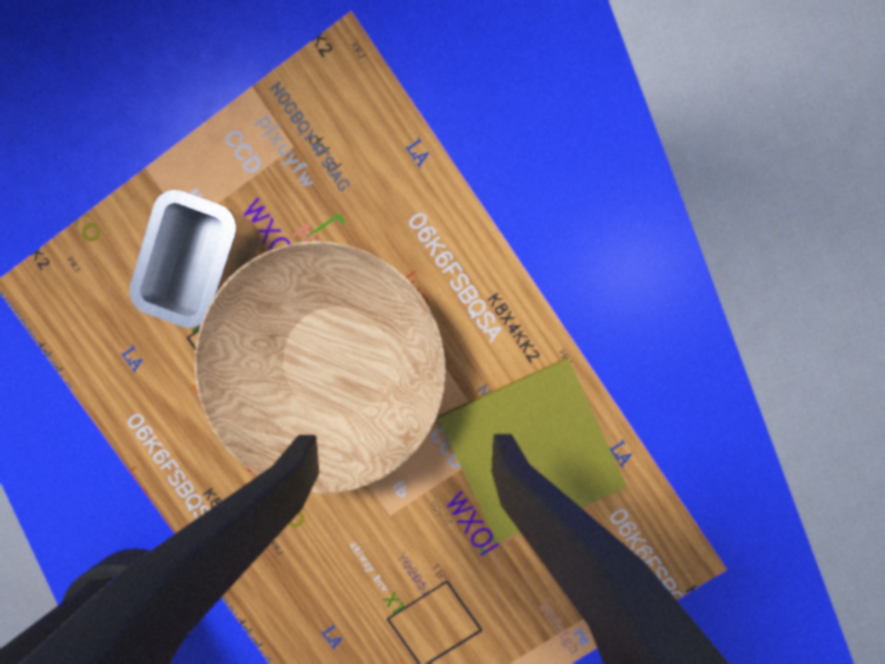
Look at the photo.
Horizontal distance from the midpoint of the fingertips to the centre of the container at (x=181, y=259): 18 centimeters
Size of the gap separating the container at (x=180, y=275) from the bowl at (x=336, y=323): 1 centimeter
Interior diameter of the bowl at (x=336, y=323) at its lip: 16 centimeters
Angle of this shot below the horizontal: 86°
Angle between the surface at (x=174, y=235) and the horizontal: 90°
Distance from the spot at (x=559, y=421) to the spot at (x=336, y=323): 17 centimeters
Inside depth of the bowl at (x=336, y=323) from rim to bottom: 4 centimeters
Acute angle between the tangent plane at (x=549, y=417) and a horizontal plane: 0°
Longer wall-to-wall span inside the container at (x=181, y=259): 7 centimeters
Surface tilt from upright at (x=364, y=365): 90°
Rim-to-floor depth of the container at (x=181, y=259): 2 centimeters
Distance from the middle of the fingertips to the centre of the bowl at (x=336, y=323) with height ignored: 7 centimeters
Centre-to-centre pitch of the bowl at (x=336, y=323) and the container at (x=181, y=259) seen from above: 12 centimeters
